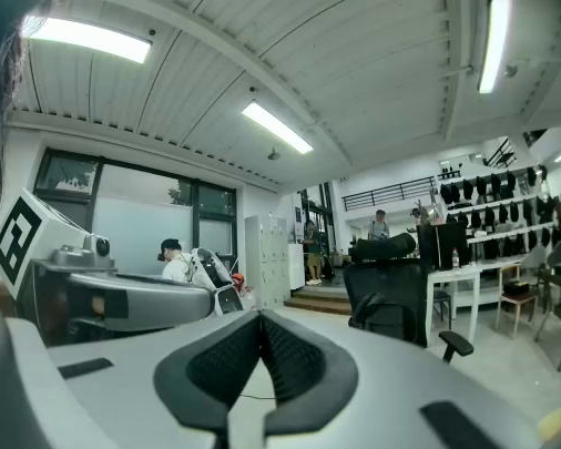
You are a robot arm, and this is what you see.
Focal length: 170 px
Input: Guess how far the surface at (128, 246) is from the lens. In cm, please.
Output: about 192.3 cm
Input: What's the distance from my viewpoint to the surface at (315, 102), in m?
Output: about 1.812 m
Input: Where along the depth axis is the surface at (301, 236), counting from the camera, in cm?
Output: about 433.4 cm
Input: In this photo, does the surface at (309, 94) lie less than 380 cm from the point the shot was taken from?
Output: yes
